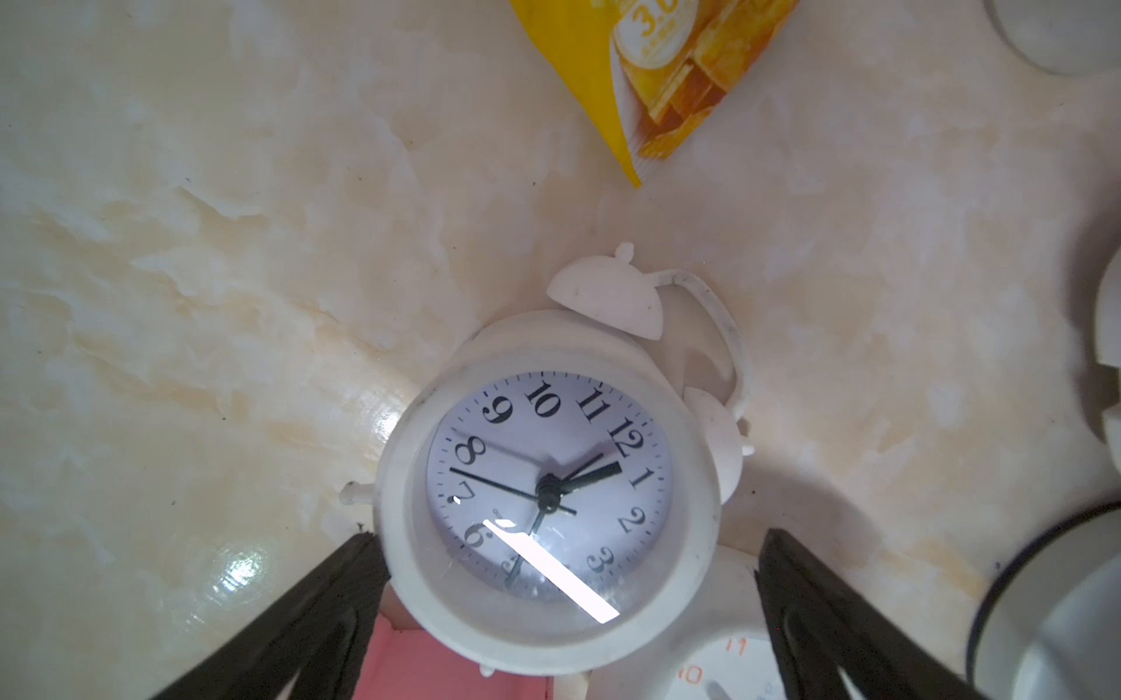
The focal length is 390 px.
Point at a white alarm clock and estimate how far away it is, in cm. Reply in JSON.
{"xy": [554, 485], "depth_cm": 10.1}
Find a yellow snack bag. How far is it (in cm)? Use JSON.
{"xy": [648, 59], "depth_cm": 9.2}
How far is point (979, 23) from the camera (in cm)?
11.2
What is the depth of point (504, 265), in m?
0.122
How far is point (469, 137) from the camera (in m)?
0.115
